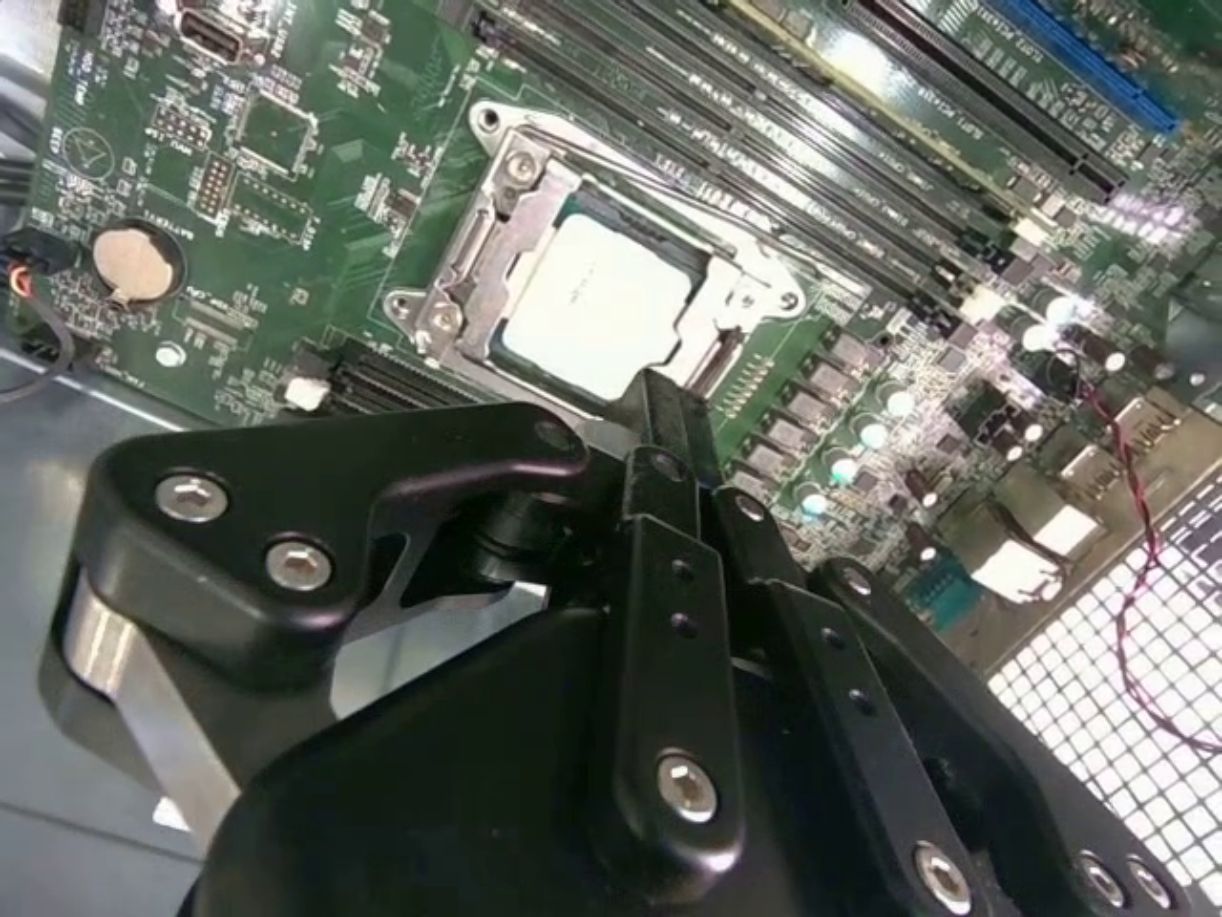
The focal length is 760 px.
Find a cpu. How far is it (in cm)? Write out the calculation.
Position in the image: (594, 306)
Opposite edges: (533, 271), (670, 355)
Apparent size = sqrt((670 - 533)^2 + (355 - 271)^2) = 161 px
True size: about 4.5 cm
Depth = focal length * true size / apparent size = 760 * 4.5 / 161 = 21.2 cm
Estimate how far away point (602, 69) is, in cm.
18.5
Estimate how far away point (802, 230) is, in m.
0.206
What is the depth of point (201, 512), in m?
0.070
